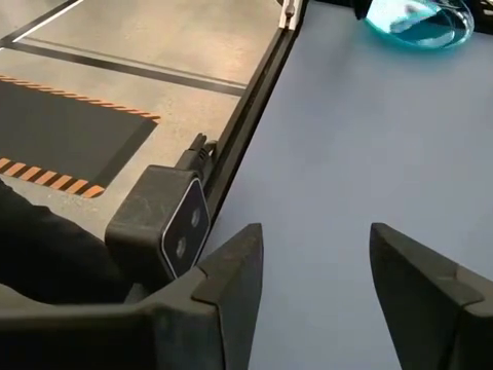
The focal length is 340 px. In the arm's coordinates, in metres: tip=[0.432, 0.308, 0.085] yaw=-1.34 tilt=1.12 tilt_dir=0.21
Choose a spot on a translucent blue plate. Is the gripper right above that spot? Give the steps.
Translucent blue plate: at (426, 25)
Where the gripper would land: (302, 337)
Offset right in the image ≈ 0.164 m
Offset up in the image ≈ 0.376 m
Image right, in the arm's axes = (cos(yaw), sin(yaw)) = (cos(-1.34), sin(-1.34)) = (0.229, -0.973)
Image up, in the arm's axes = (-sin(yaw), cos(yaw)) = (0.973, 0.229)
Move = offset right × image right + offset up × image up = 0.164 × (0.229, -0.973) + 0.376 × (0.973, 0.229) = (0.403, -0.073) m
Goal = tip + move = (0.432, 0.308) + (0.403, -0.073) = (0.835, 0.235) m
Distance to move = √(0.403² + (-0.073)²) = 0.410 m
Lined up (within 0.02 m)? 0.410 ≥ 0.02, so no
